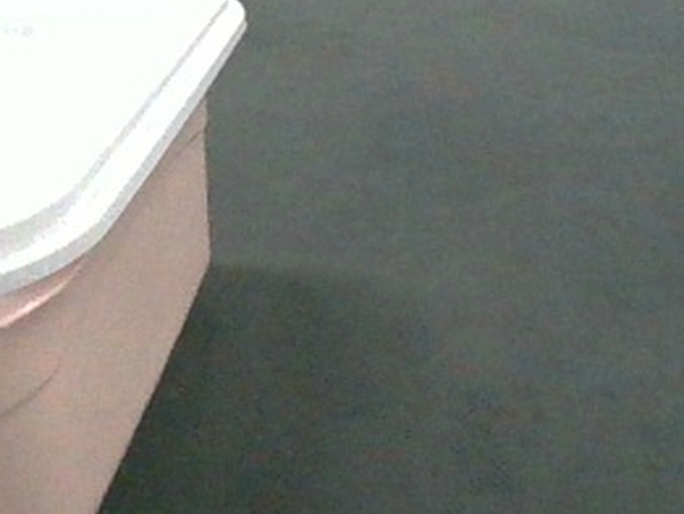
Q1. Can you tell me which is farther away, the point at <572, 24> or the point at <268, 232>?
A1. The point at <572, 24>.

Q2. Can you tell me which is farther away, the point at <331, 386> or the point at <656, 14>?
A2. The point at <656, 14>.

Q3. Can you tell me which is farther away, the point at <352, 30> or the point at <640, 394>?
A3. The point at <352, 30>.

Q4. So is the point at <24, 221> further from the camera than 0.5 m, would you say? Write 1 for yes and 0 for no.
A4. 0

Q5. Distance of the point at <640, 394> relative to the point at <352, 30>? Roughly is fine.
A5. 0.66 m.

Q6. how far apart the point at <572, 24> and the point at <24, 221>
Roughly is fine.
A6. 0.85 m.

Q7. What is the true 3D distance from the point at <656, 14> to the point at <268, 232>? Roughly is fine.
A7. 0.62 m.

